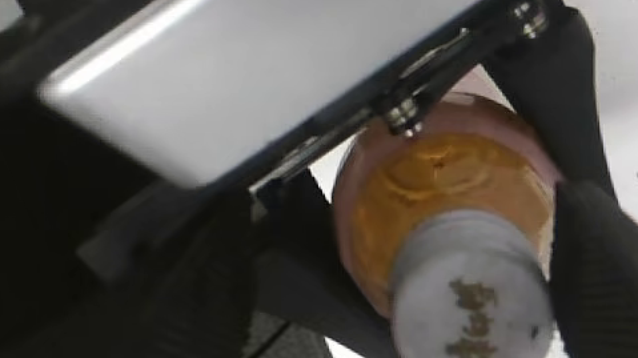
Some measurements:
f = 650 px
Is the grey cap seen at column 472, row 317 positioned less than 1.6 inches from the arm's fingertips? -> yes
